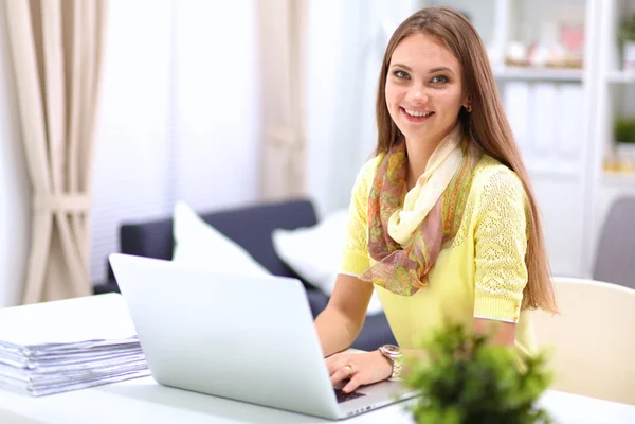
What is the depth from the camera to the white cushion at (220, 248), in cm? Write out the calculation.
Edge pixels: (177, 202), (268, 274)
Real size across the view: about 40.4 cm
Size in the image = sqrt((268 - 177)^2 + (274 - 202)^2) = 116 px
Focal length: about 960 px
Depth = focal length * real size / size in the image = 960 * 40.4 / 116 = 334.3 cm
